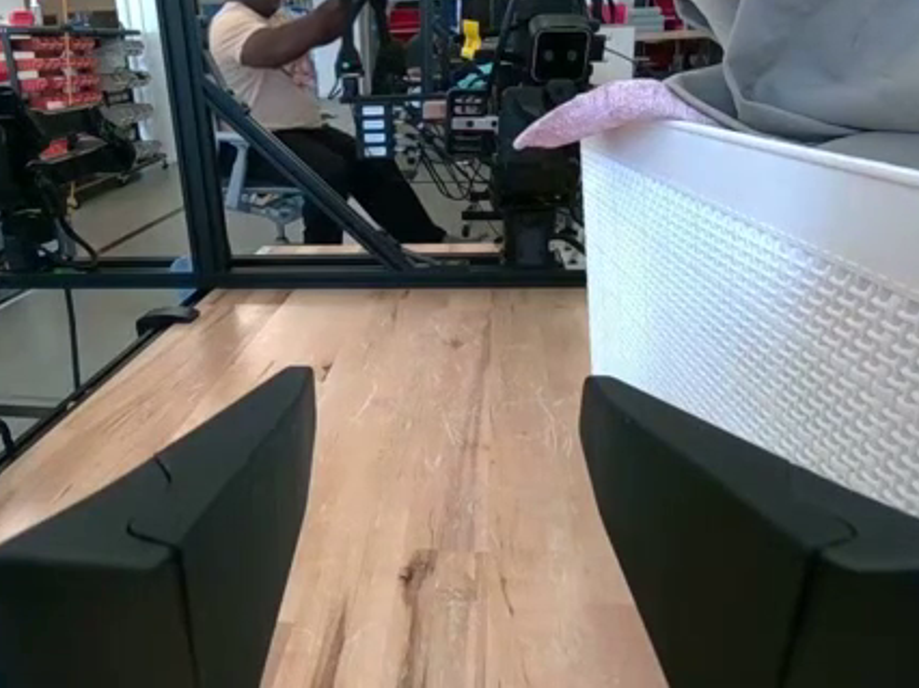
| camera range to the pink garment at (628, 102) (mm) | 257 |
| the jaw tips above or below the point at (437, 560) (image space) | above |
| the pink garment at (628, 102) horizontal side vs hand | right |
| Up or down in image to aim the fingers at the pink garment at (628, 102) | up |
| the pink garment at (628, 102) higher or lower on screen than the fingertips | higher |
